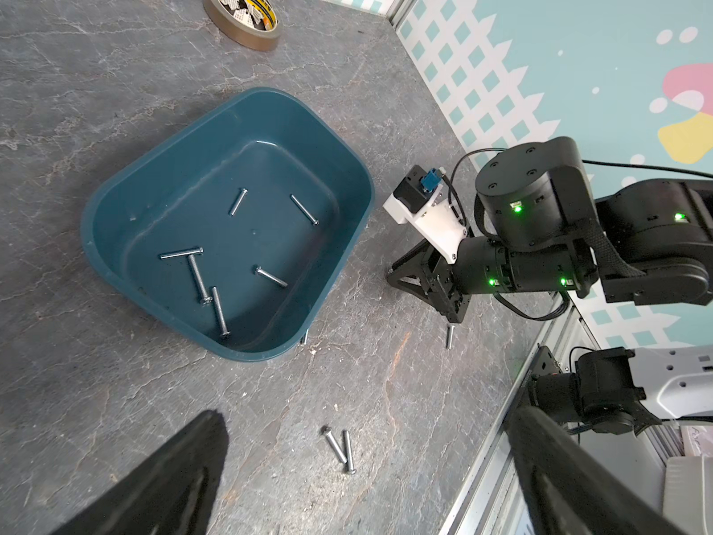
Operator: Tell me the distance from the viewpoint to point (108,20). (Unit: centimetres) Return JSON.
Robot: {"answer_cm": 30.3}
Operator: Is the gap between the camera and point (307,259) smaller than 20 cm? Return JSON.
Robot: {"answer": false}
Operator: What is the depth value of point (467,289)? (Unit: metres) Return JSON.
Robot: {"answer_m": 0.310}
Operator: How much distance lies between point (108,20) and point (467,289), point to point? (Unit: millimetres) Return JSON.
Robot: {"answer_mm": 449}
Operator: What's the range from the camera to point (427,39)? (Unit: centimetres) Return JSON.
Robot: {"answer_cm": 69.4}
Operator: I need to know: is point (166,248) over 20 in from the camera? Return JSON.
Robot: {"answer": false}
